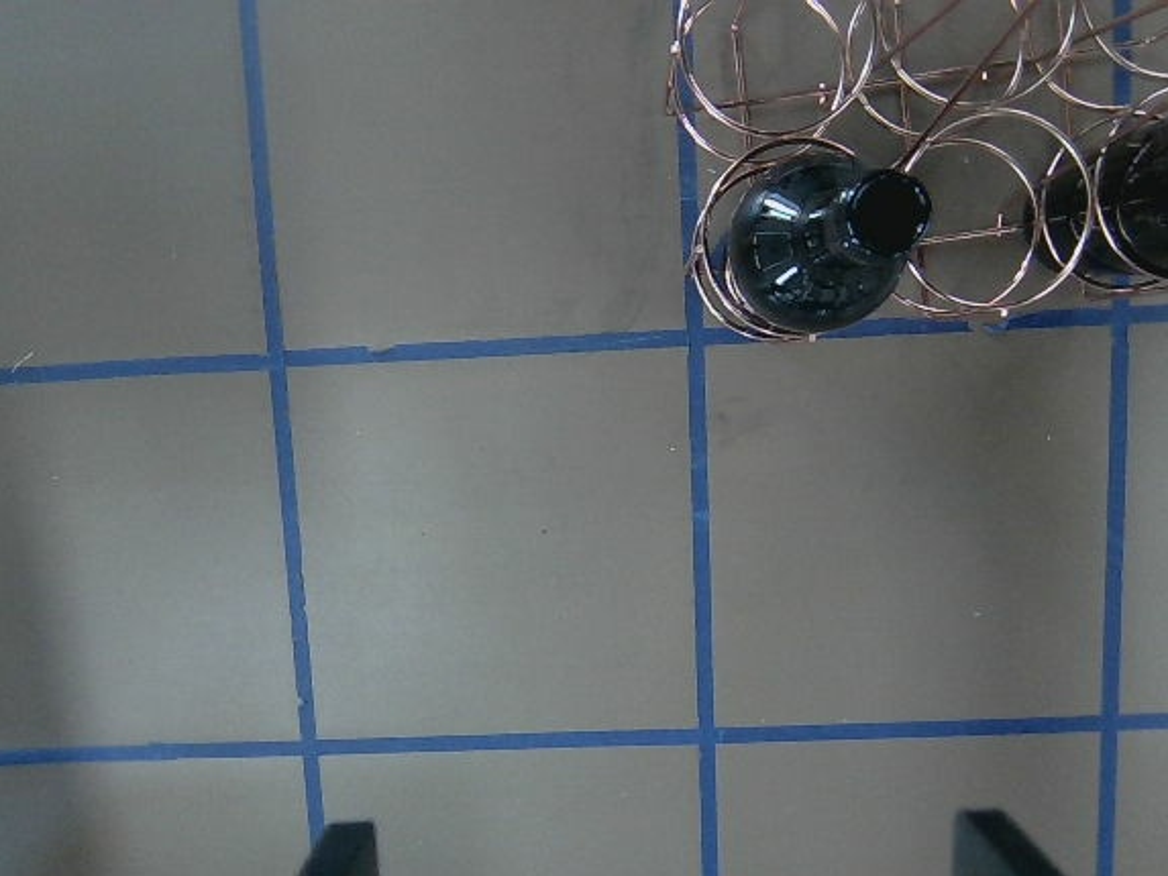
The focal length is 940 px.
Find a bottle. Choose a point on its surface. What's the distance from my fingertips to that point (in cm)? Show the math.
Where the fingertips would meet: at (660, 836), depth: about 16.0 cm
Bottle: at (804, 225), depth: about 35.8 cm
Forward = object depth - fingertip depth = 35.8 - 16.0 = 19.8 cm
Right of the fingertips: about 6.8 cm
Down from the fingertips: about -15.8 cm
Total distance = sqrt(forward^2 + right^2 + down^2) = sqrt(19.8^2 + 6.8^2 + (-15.8)^2) = 26.2 cm
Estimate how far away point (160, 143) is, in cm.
53.8
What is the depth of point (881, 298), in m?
0.38
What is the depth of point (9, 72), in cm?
53.6
